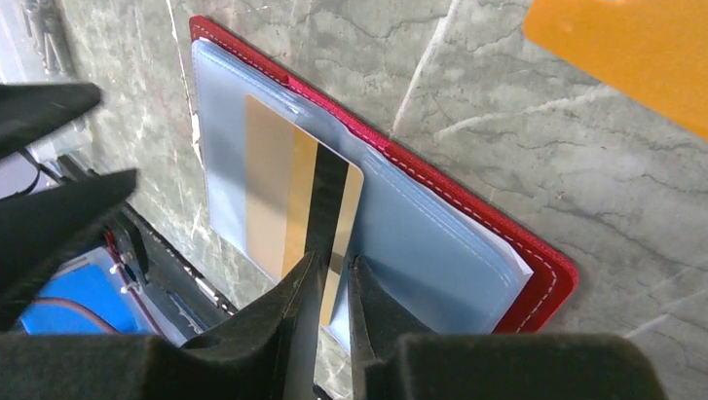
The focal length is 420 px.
The z-distance from the camera to pixel (x=146, y=324) is 53.7 cm.
From pixel (x=139, y=262) to pixel (x=512, y=146) it is 38.5 cm.
Relative to the camera, pixel (x=393, y=123) sits at a depth of 11.8 cm.
From the lens, pixel (x=236, y=13) is about 14.9 cm away.
The range from the camera to pixel (x=512, y=146) is 9.6 cm.
Comparing pixel (x=139, y=262) and pixel (x=55, y=203), the more distant object is pixel (x=139, y=262).
Pixel (x=203, y=301) appears at a camera distance of 32.6 cm.
